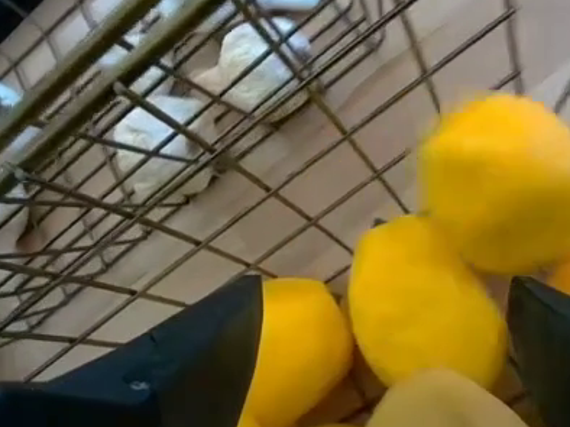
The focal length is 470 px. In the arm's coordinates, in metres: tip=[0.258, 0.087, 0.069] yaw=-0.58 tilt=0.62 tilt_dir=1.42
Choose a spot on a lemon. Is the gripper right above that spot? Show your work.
Lemon: pixel (511, 184)
Going straight down, the gripper lands at: (402, 302)
Gap right in the picture ≈ 0.036 m
Gap up in the picture ≈ 0.033 m
Picture right, in the arm's axes = (cos(yaw), sin(yaw)) = (cos(-0.58), sin(-0.58)) = (0.836, -0.548)
Picture up, in the arm's axes = (-sin(yaw), cos(yaw)) = (0.548, 0.836)
Move = gap right × picture right + gap up × picture up = 0.036 × (0.836, -0.548) + 0.033 × (0.548, 0.836) = (0.048, 0.008) m
Target = tip + move = (0.258, 0.087) + (0.048, 0.008) = (0.306, 0.095) m
Distance to move = √(0.048² + 0.008²) = 0.049 m
Lined up (within 0.02 m)? 0.049 ≥ 0.02, so no
